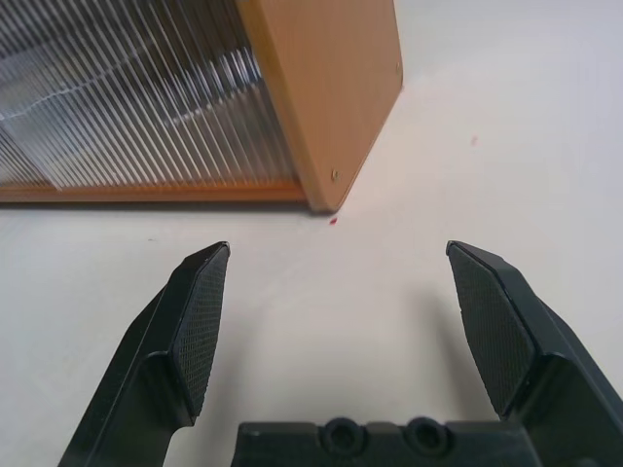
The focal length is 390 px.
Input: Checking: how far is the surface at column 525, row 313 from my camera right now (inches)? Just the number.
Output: 2.8
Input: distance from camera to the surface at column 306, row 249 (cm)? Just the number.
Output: 18.7
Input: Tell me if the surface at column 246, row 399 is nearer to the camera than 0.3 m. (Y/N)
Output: Y.
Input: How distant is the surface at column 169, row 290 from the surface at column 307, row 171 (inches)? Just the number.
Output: 4.3
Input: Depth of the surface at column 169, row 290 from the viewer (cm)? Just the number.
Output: 7.9
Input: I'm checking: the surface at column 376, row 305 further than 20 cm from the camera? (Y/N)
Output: N.
